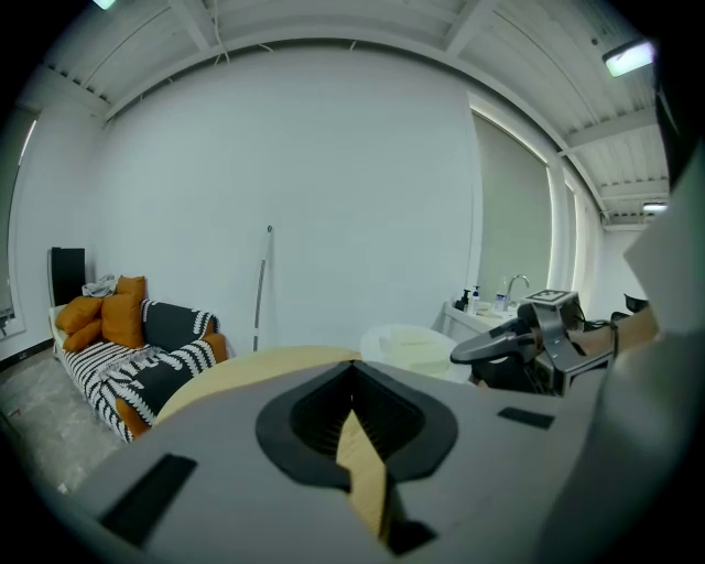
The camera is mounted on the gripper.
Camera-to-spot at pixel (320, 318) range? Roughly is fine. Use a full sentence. The camera depth at the spot at pixel (320, 318) is 852 millimeters.
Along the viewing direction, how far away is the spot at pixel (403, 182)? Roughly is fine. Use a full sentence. The spot at pixel (403, 182) has a depth from the camera of 800 millimeters.
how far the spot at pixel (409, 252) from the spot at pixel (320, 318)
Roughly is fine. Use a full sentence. From the spot at pixel (409, 252) to the spot at pixel (320, 318) it is 588 millimeters.
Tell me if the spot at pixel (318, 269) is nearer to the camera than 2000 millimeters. Yes.
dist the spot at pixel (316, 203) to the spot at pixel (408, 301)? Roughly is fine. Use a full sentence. Taking depth into account, the spot at pixel (316, 203) and the spot at pixel (408, 301) are 706 millimeters apart.
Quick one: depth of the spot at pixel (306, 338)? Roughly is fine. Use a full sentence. Looking through the camera, the spot at pixel (306, 338) is about 860 millimeters away.
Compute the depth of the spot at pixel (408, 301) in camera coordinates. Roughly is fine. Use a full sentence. From the lens, the spot at pixel (408, 301) is about 889 millimeters away.
